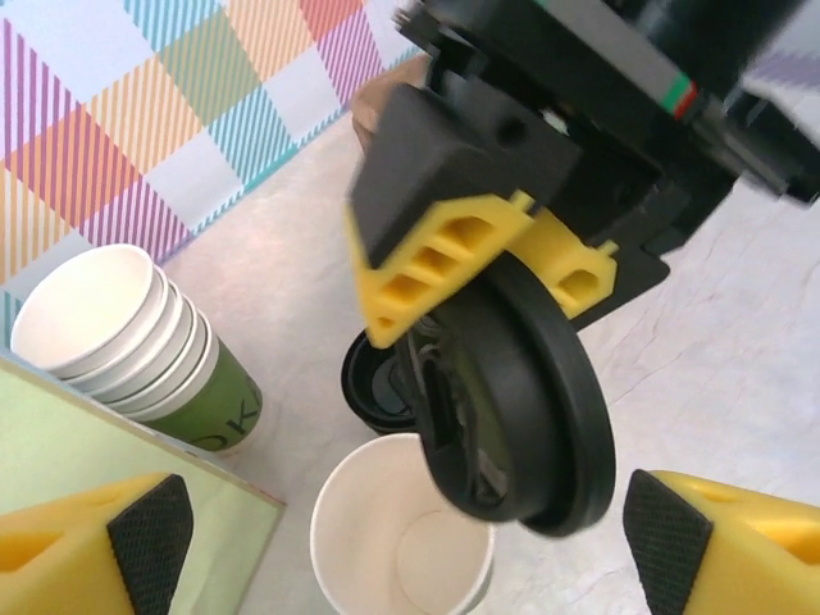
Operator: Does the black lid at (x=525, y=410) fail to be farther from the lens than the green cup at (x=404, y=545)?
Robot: yes
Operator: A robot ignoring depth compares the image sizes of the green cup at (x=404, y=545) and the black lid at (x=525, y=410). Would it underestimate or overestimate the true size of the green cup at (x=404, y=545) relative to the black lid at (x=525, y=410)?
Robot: underestimate
